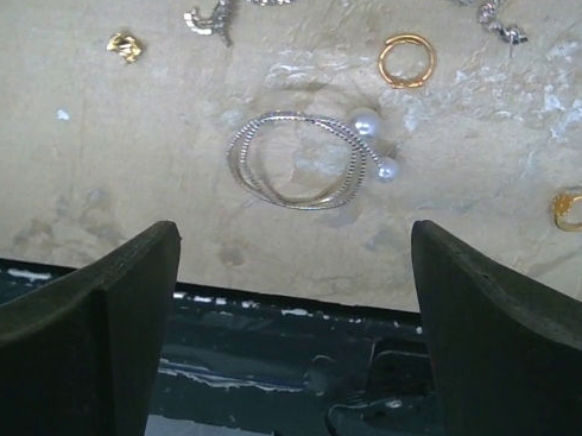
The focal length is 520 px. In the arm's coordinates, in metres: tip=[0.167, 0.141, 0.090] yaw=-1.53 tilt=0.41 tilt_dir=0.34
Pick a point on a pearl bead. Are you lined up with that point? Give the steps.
Pearl bead: pixel (365, 119)
Where the gripper would land: (321, 117)
Error right in the image ≈ 0.019 m
Error up in the image ≈ 0.000 m
Image right, in the arm's axes = (cos(yaw), sin(yaw)) = (cos(-1.53), sin(-1.53)) = (0.041, -0.999)
Image up, in the arm's axes = (-sin(yaw), cos(yaw)) = (0.999, 0.041)
Move = error right · image right + error up · image up = 0.019 · (0.041, -0.999) + 0.000 · (0.999, 0.041) = (0.001, -0.019) m
Goal = tip + move = (0.167, 0.141) + (0.001, -0.019) = (0.168, 0.122) m
Length of the move = √(0.001² + (-0.019)²) = 0.019 m
Lined up (within 0.02 m)? 0.019 < 0.02, so yes
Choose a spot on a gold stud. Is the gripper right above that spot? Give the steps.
Gold stud: pixel (124, 44)
Where the gripper would land: (321, 117)
Error right in the image ≈ -0.083 m
Error up in the image ≈ 0.030 m
Image right, in the arm's axes = (cos(yaw), sin(yaw)) = (cos(-1.53), sin(-1.53)) = (0.041, -0.999)
Image up, in the arm's axes = (-sin(yaw), cos(yaw)) = (0.999, 0.041)
Move = error right · image right + error up · image up = -0.083 · (0.041, -0.999) + 0.030 · (0.999, 0.041) = (0.027, 0.084) m
Goal = tip + move = (0.167, 0.141) + (0.027, 0.084) = (0.194, 0.225) m
Length of the move = √(0.027² + 0.084²) = 0.088 m
Lined up (within 0.02 m)? 0.088 ≥ 0.02, so no
